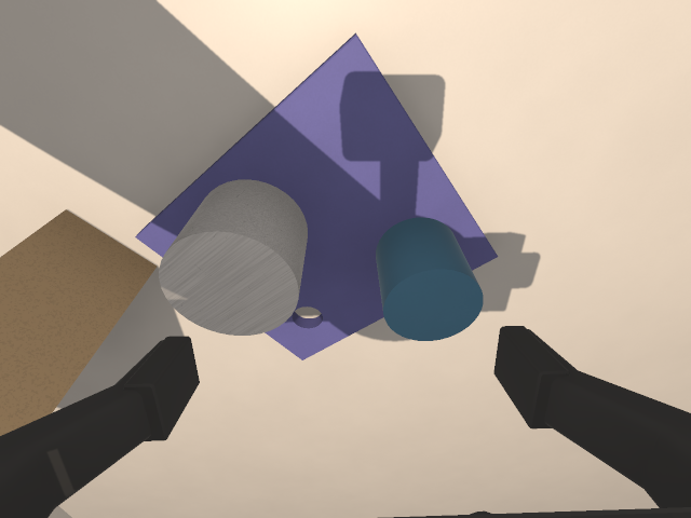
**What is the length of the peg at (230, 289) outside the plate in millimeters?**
about 45 mm

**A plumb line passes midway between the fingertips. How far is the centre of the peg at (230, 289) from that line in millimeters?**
about 46 mm

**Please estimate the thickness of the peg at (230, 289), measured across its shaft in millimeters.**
about 54 mm

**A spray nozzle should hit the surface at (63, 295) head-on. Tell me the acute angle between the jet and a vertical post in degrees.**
about 90 deg

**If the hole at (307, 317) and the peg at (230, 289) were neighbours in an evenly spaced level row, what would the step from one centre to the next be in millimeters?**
about 67 mm

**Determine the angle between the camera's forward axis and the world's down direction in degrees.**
about 36 deg

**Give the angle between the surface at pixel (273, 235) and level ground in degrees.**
about 90 deg

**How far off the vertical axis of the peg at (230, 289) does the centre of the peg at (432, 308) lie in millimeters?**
about 85 mm

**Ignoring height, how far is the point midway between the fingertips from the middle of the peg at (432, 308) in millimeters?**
about 41 mm

